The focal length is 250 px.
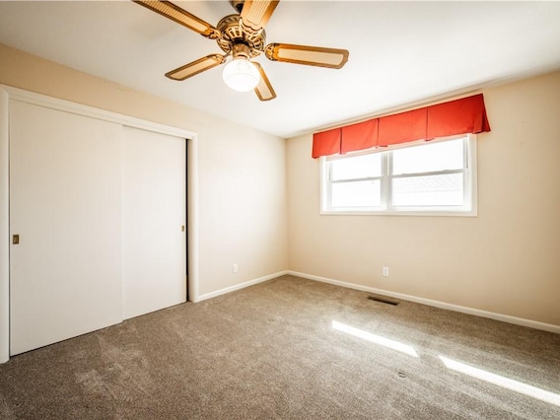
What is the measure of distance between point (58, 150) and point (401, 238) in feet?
12.9

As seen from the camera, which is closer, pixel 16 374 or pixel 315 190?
pixel 16 374

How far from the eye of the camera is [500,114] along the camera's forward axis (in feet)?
8.70

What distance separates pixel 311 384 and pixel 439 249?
7.53 feet

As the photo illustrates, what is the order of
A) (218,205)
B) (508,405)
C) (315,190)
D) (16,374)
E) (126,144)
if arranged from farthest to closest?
(315,190) → (218,205) → (126,144) → (16,374) → (508,405)

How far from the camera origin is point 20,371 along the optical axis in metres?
1.91

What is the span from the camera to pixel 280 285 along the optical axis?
4000 millimetres

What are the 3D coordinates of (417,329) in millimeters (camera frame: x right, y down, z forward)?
(1394, 1213, 2504)

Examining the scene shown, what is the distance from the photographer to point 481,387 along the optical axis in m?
1.69

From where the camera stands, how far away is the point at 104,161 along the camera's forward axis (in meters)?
2.60

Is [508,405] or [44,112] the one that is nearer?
[508,405]

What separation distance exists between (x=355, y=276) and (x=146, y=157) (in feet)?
10.8

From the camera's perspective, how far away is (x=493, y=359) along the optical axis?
1993 mm

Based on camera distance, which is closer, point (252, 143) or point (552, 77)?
point (552, 77)

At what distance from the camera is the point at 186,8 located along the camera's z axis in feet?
5.42

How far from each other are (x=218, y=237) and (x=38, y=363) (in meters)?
2.07

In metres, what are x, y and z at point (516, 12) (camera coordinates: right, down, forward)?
(1.60, -1.34, 1.67)

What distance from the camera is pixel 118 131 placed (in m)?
2.69

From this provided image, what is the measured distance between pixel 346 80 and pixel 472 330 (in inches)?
112

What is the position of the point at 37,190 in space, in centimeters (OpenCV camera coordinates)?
(-212, -17, 222)

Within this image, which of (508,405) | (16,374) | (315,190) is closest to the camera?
(508,405)

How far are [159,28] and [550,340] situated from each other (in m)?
4.24

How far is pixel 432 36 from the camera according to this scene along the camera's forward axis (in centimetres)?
191
